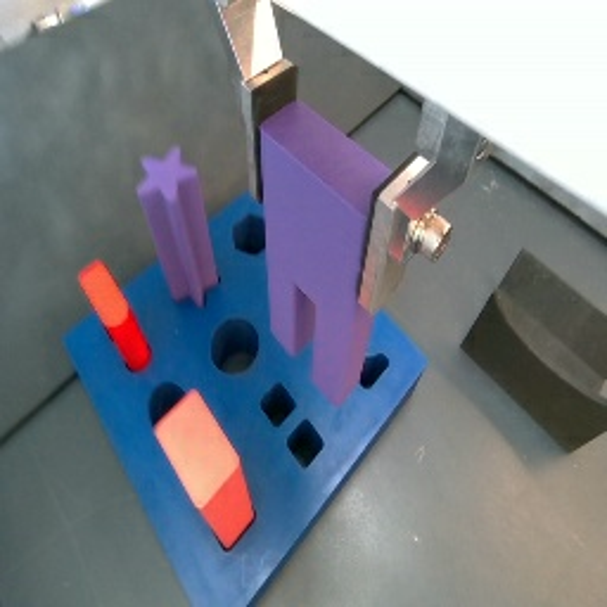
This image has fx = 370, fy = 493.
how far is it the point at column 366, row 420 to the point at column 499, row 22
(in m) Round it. It comes to 0.26 m.
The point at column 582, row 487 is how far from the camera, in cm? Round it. It's roughly 33 cm from the lens.
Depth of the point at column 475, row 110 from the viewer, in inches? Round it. The depth is 3 in.
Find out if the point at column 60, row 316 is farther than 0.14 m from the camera yes
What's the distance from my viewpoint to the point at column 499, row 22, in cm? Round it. It's 6 cm away.
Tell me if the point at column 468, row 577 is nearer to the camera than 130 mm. no
